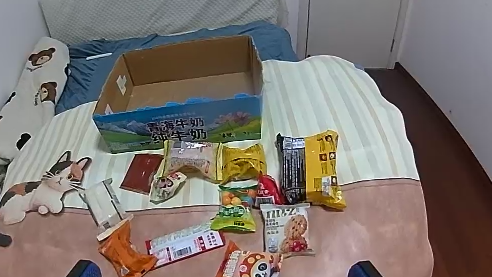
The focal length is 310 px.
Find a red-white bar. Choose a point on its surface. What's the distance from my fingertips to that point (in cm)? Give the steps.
Where the fingertips would meet: pixel (227, 260), depth ≈ 12.9 cm
Red-white bar: pixel (185, 244), depth ≈ 52.0 cm
Ahead = object depth - fingertip depth = 52.0 - 12.9 = 39.1 cm
Right of the fingertips ≈ -6.8 cm
Down from the fingertips ≈ 8.1 cm
Distance = sqrt(ahead^2 + right^2 + down^2) = sqrt(39.1^2 + (-6.8)^2 + 8.1^2) = 40.5 cm
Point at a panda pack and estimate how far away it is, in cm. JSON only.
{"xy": [248, 271], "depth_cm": 44.5}
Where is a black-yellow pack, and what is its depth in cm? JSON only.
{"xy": [310, 167], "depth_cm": 53.0}
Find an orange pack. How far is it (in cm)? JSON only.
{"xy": [125, 253], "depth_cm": 49.5}
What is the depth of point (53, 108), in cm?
128.9
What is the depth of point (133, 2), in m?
1.61
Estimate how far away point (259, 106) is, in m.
0.55
